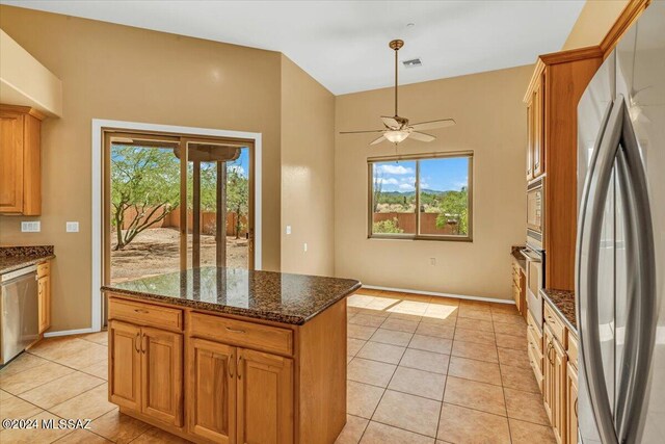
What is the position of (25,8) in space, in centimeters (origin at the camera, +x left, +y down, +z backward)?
(322, -223, -342)

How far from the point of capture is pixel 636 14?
1911 millimetres

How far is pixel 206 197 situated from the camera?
4.20 meters

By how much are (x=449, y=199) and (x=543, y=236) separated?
3.11 metres

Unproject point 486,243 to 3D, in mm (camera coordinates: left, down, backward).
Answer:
(-2358, 334, -4988)

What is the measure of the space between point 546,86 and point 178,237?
159 inches

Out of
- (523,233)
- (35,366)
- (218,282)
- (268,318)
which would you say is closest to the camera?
(268,318)

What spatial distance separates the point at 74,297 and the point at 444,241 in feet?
16.4

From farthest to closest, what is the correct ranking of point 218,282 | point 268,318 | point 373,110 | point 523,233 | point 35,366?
point 373,110 → point 523,233 → point 35,366 → point 218,282 → point 268,318

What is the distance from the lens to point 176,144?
405cm

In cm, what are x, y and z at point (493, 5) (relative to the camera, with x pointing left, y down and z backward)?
(-164, -221, -334)

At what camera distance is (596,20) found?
2965 mm

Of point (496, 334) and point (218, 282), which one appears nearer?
point (218, 282)

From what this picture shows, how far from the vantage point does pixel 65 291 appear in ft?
11.8

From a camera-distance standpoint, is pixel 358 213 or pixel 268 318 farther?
pixel 358 213

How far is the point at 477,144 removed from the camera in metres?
5.00

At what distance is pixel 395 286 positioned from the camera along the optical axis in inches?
224

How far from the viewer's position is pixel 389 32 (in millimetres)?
3879

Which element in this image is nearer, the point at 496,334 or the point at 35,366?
the point at 35,366

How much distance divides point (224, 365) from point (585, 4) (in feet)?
15.1

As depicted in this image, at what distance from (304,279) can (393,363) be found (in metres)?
1.42

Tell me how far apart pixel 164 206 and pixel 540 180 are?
4.00 metres

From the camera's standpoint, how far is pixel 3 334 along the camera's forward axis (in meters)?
2.82
